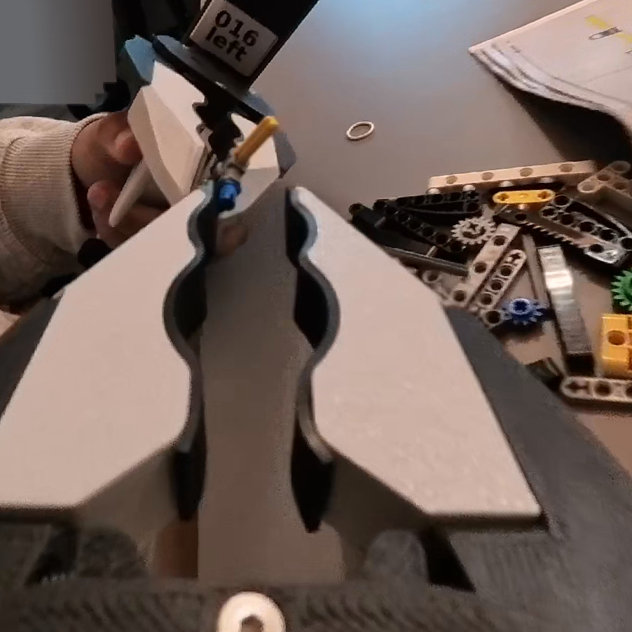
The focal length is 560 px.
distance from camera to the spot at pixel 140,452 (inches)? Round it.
Seen from the camera, the spot at pixel 140,452 lies at a depth of 3 in.
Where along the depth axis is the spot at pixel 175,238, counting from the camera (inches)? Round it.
The spot at pixel 175,238 lies at roughly 4 in from the camera.
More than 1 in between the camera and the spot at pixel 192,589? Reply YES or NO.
YES.
